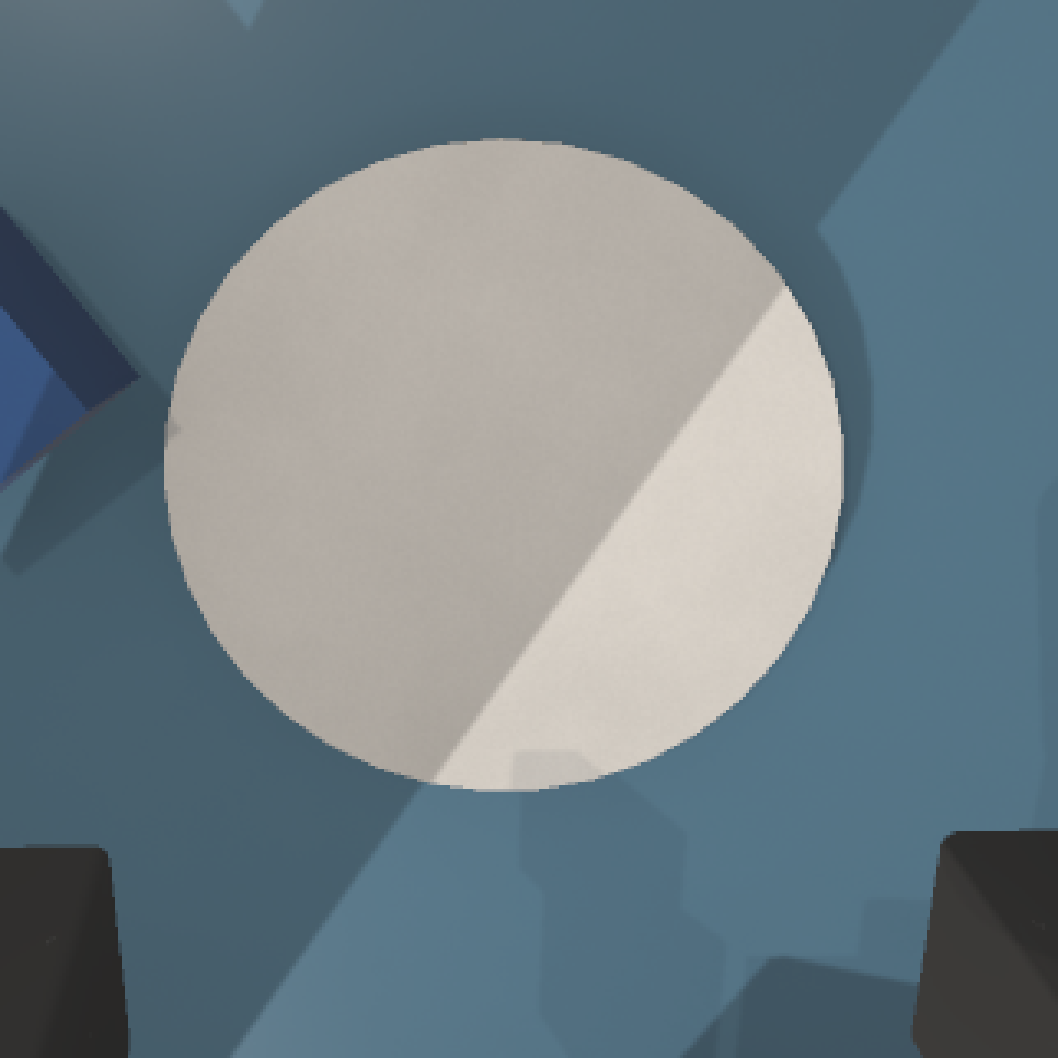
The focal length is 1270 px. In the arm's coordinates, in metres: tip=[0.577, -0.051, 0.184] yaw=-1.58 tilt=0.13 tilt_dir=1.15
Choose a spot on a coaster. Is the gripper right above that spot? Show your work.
Coaster: pixel (504, 464)
Where the gripper would land: (522, 561)
Gap right in the picture ≈ -0.002 m
Gap up in the picture ≈ 0.015 m
Picture right, in the arm's axes = (cos(yaw), sin(yaw)) = (cos(-1.58), sin(-1.58)) = (-0.009, -1.000)
Picture up, in the arm's axes = (-sin(yaw), cos(yaw)) = (1.000, -0.009)
Move = gap right * picture right + gap up * picture up = -0.002 * (-0.009, -1.000) + 0.015 * (1.000, -0.009) = (0.015, 0.002) m
Target = tip + move = (0.577, -0.051) + (0.015, 0.002) = (0.592, -0.049) m
Distance to move = sqrt(0.015^2 + 0.002^2) = 0.015 m
Lined up (within 0.02 m)? 0.015 < 0.02, so yes
